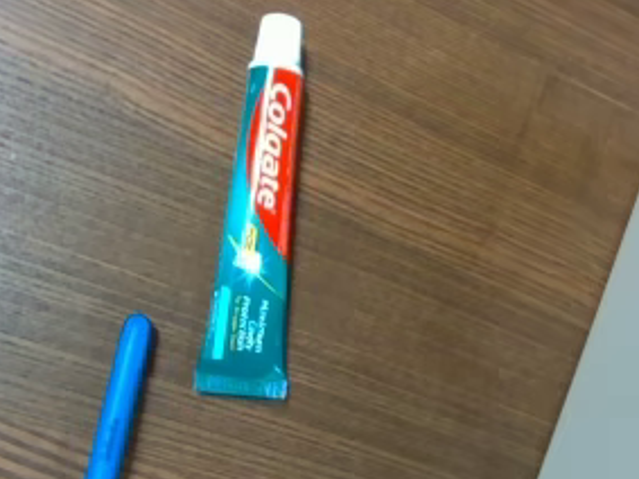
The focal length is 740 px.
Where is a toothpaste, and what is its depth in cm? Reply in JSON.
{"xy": [242, 360], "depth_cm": 27.0}
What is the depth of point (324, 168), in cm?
29.5
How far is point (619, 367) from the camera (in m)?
0.287
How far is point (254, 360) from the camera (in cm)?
27.1
